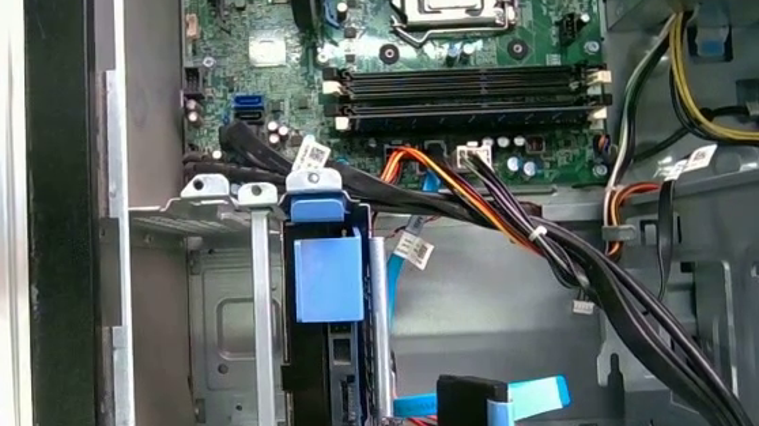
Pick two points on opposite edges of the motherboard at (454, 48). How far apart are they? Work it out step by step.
Physical size ≈ 24.4 cm
Endpoints: (184, 48), (601, 48)
Size in the image = 601 − 184 = 417 px
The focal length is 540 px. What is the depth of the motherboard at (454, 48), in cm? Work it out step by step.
Distance from the camera = focal length × physical size ÷ size in the image = 540 × 24.4 ÷ 417 = 31.6 cm
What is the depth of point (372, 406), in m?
0.173
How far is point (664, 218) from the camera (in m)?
0.246
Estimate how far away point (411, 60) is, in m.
0.313
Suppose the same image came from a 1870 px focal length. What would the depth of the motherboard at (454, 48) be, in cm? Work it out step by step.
Distance from the camera = focal length × physical size ÷ size in the image = 1870 × 24.4 ÷ 417 = 109.4 cm
